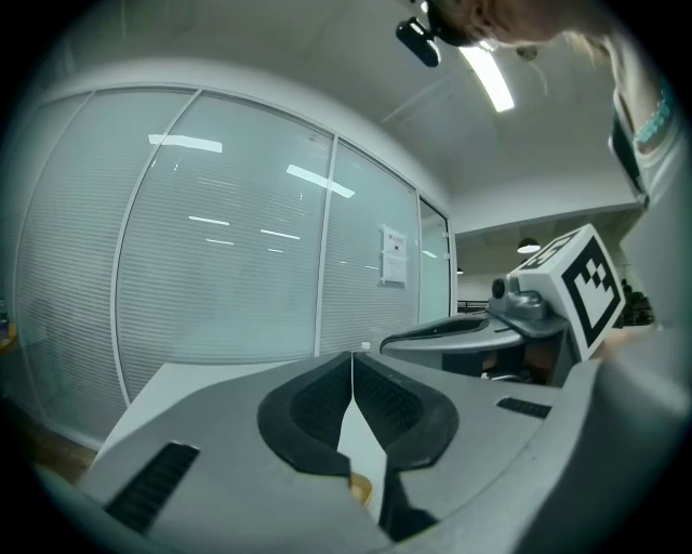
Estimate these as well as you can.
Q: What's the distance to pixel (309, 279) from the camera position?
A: roughly 0.93 meters
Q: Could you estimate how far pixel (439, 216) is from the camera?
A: roughly 2.14 meters
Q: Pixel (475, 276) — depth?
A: roughly 4.67 meters
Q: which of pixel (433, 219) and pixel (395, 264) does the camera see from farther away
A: pixel (433, 219)
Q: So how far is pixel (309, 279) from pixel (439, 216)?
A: roughly 2.17 meters
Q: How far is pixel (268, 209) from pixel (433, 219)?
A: roughly 2.02 meters
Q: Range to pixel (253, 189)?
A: roughly 0.76 meters
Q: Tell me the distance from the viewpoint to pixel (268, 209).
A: roughly 0.81 meters
